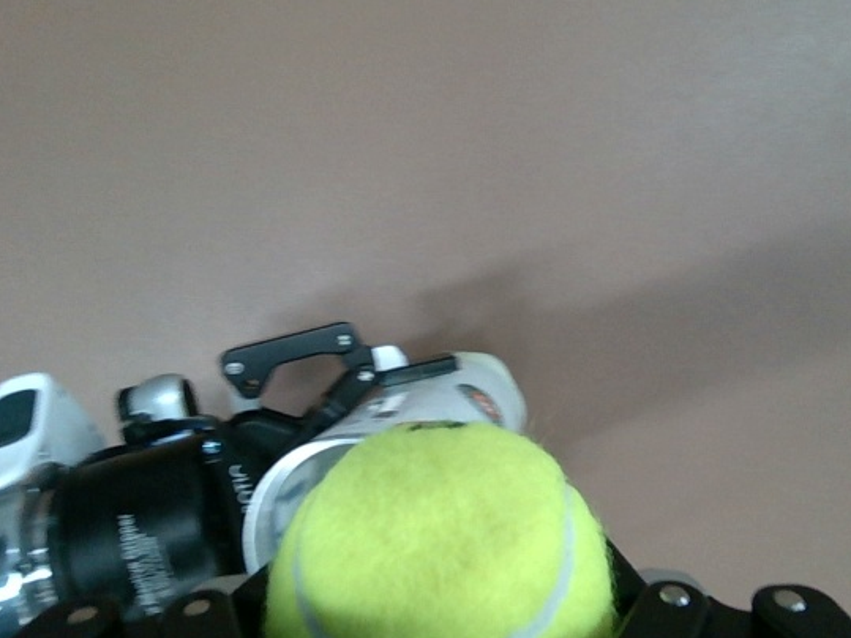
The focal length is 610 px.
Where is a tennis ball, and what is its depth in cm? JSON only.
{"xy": [446, 556], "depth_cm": 10.8}
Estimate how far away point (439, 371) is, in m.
0.313
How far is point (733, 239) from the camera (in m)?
0.373
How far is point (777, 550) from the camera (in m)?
0.400
